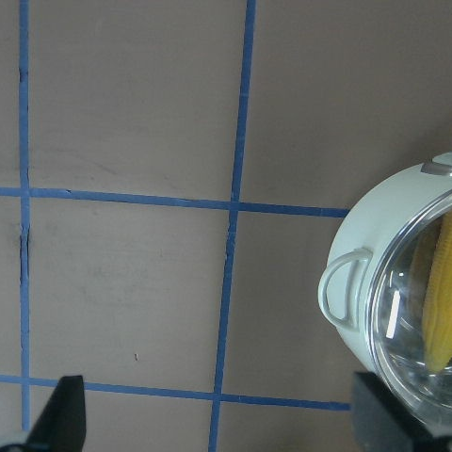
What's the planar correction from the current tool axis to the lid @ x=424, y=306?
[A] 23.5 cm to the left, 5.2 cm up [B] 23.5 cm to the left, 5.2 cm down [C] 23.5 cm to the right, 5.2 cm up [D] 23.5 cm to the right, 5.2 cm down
[D] 23.5 cm to the right, 5.2 cm down

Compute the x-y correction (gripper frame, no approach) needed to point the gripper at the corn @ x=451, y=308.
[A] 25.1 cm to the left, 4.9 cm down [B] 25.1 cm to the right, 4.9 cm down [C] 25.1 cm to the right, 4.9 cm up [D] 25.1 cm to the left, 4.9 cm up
[B] 25.1 cm to the right, 4.9 cm down

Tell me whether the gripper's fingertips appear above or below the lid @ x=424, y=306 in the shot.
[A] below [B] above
[A] below

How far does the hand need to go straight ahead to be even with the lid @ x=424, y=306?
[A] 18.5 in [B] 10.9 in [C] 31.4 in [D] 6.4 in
[B] 10.9 in

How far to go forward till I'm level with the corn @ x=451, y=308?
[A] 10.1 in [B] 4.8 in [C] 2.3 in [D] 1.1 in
[A] 10.1 in

